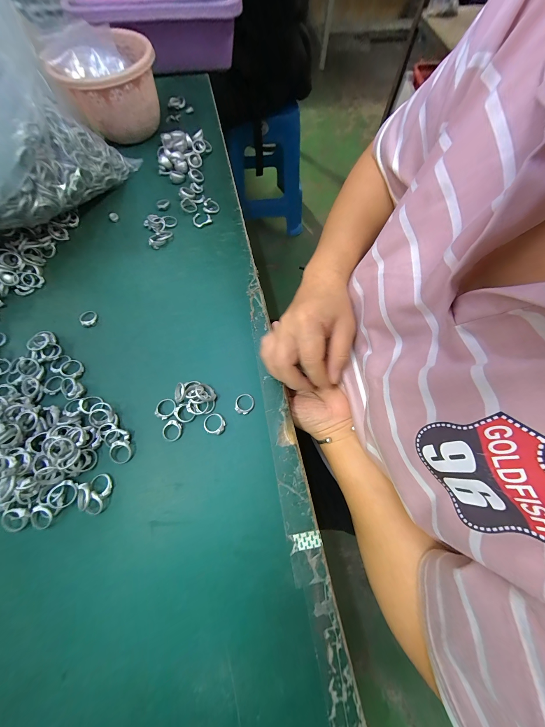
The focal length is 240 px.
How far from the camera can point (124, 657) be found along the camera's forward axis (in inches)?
7.48

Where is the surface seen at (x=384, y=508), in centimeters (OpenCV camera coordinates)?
(10.0, 12.8, 21.0)

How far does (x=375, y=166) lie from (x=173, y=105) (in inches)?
16.57

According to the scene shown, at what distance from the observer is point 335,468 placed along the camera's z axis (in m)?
0.246

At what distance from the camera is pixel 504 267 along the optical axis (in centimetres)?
13.8

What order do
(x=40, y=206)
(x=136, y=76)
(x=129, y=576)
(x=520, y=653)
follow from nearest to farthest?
(x=520, y=653) < (x=129, y=576) < (x=40, y=206) < (x=136, y=76)

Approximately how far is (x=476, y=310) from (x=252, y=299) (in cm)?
22.3

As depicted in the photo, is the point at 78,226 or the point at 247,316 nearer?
the point at 247,316

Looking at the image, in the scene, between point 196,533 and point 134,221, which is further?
point 134,221

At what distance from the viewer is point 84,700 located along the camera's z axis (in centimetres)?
17.9

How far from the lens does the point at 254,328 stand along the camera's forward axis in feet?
0.942

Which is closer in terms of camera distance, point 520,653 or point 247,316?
point 520,653

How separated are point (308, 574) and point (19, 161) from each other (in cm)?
47.2

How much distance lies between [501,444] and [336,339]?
144mm

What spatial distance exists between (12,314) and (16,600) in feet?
0.984

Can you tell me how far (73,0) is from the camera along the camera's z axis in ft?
1.189

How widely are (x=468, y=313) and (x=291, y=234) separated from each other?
4.288 feet

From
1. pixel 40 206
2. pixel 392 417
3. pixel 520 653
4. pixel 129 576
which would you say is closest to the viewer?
pixel 520 653

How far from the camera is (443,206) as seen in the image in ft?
0.557

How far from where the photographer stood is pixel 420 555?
18.6cm

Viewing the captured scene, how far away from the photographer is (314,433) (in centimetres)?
26.3

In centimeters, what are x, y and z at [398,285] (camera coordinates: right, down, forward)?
(10.7, -6.6, 20.1)

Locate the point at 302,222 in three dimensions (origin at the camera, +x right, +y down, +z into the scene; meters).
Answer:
(0.154, -0.718, 1.201)
